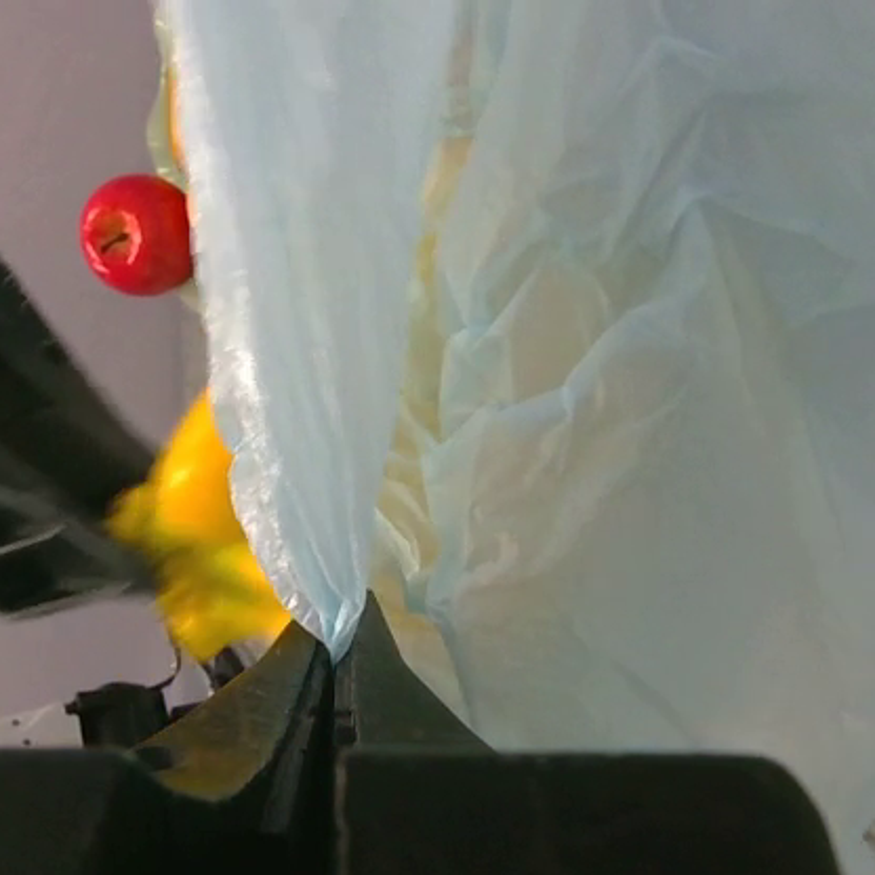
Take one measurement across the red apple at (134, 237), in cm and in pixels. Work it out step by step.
True size ≈ 7.5 cm
Edges: (128, 175), (140, 296)
Apparent size = √((140 − 128)² + (296 − 175)²) = 122 px
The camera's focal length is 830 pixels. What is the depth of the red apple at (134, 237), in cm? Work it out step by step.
Distance = focal length × true size / apparent size = 830 × 7.5 / 122 = 51.0 cm
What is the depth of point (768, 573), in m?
0.222
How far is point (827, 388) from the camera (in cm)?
21.1
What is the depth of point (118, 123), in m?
0.758
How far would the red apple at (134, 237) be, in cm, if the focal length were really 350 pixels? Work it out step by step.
Distance = focal length × true size / apparent size = 350 × 7.5 / 122 = 21.5 cm
